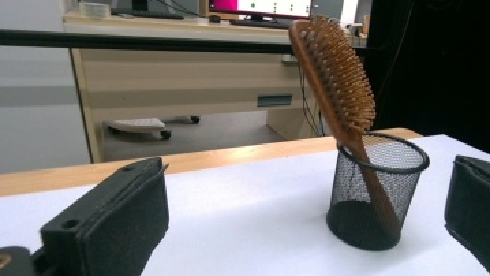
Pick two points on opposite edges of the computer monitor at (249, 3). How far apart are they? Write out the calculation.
Actual size ≈ 59.4 cm
Opposite edges: (209, 3), (310, 3)
Apparent size = 310 − 209 = 101 px
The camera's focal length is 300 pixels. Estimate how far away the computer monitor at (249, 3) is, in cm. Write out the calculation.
Depth = focal length × actual size / apparent size = 300 × 59.4 / 101 = 176.4 cm
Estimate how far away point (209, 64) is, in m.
1.39
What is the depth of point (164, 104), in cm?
138.4
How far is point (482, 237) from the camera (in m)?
0.08
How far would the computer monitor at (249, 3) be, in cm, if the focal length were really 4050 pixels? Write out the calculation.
Depth = focal length × actual size / apparent size = 4050 × 59.4 / 101 = 2381.9 cm
